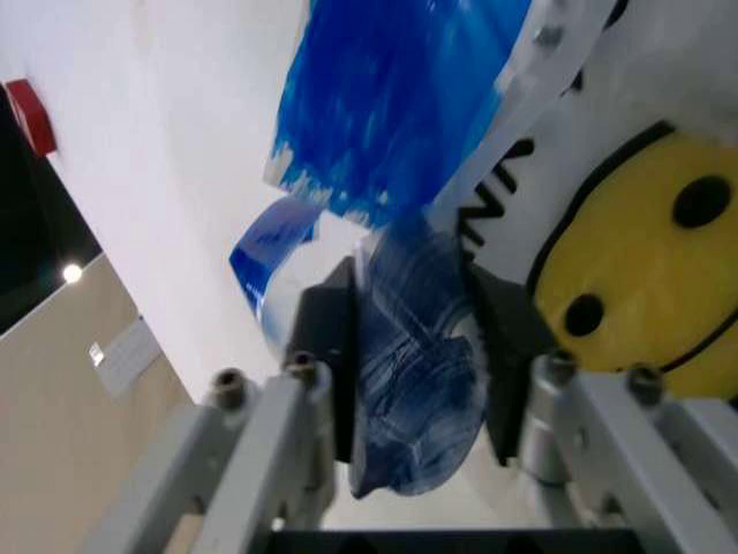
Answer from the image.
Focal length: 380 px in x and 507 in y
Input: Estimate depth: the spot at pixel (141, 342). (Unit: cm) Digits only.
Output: 205.9
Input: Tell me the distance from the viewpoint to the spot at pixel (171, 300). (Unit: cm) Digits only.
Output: 67.5
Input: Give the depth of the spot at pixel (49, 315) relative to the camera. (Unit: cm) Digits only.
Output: 200.0
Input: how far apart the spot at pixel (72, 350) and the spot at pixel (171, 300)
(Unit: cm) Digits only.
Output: 178.4
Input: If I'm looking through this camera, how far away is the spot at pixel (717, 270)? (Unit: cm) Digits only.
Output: 14.4
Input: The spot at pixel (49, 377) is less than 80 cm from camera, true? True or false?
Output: False.
